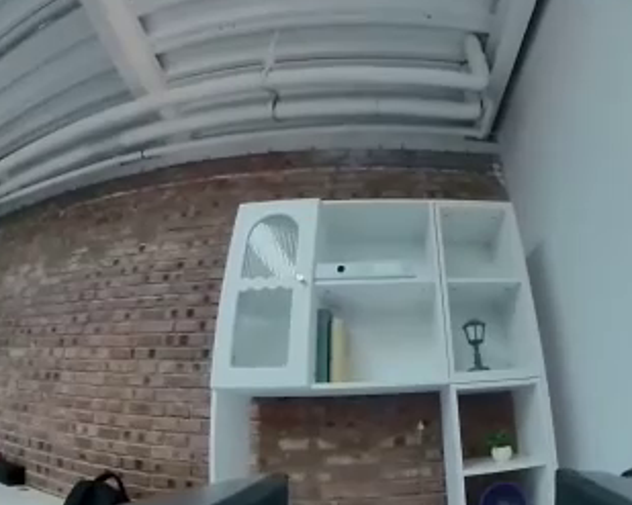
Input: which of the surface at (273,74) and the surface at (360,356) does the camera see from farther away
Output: the surface at (273,74)
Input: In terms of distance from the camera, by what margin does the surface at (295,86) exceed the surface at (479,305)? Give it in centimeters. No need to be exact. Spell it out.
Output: fifty-three centimetres
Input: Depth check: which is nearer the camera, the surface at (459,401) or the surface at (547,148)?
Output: the surface at (459,401)
